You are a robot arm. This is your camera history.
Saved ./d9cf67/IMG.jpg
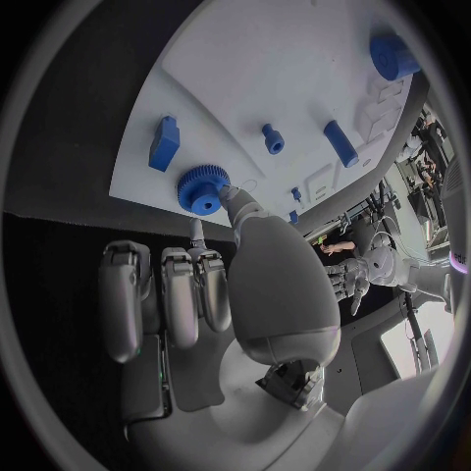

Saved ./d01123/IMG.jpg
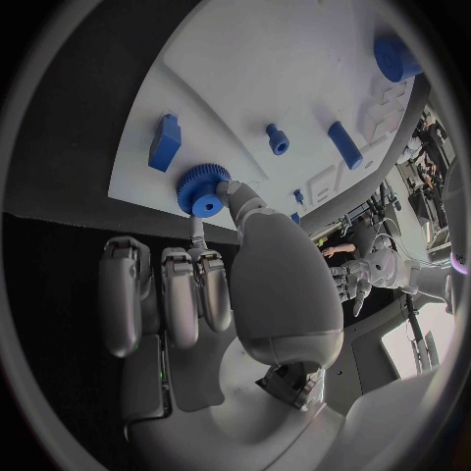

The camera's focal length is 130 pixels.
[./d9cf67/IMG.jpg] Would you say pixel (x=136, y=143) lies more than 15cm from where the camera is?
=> No
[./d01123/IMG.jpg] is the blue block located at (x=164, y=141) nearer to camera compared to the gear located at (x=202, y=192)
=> Yes
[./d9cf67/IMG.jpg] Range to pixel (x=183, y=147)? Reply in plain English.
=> About 10cm.
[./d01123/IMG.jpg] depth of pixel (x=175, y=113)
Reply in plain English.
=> Close to 7cm.
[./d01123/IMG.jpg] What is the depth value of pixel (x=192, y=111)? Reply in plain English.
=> I'd estimate 7cm.
